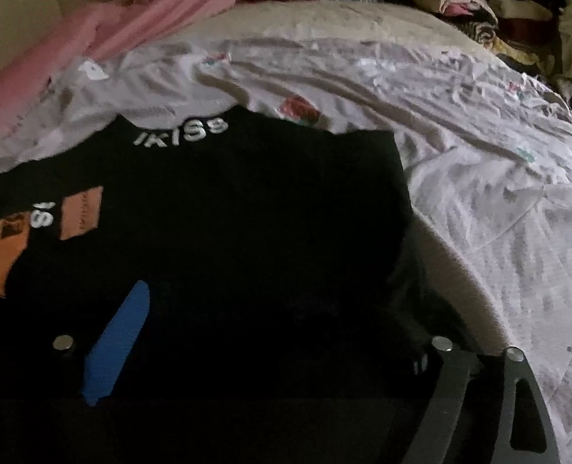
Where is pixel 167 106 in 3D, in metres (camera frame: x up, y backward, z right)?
(0.149, -0.301, -0.139)

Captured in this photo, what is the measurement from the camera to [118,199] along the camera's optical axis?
195mm

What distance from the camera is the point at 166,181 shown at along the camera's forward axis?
0.682 feet

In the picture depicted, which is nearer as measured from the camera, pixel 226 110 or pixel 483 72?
pixel 226 110

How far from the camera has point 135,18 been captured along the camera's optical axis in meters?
0.64

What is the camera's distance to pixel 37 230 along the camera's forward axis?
0.17 metres

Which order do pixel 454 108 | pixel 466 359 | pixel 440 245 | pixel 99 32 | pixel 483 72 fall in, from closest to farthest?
pixel 466 359
pixel 440 245
pixel 454 108
pixel 483 72
pixel 99 32

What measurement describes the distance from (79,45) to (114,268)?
2.504 feet

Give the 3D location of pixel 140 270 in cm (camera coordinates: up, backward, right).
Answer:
(-2.5, -15.8, -8.6)

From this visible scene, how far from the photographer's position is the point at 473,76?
39.3 centimetres

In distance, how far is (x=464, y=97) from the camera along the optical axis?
0.34 metres

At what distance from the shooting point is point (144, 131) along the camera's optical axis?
256 mm

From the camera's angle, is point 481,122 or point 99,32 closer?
point 481,122

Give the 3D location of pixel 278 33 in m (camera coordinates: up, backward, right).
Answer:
(0.502, -0.616, -0.005)

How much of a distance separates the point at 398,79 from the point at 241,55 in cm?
28.3

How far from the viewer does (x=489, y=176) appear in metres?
0.23

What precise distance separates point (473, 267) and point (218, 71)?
43.1 cm

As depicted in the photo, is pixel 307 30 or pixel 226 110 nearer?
pixel 226 110

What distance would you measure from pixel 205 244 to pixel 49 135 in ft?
0.96

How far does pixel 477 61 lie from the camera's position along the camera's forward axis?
0.46m

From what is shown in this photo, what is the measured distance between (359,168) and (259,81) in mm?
224

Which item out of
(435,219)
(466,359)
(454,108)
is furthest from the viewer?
(454,108)

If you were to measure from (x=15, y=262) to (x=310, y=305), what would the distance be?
21.7 centimetres
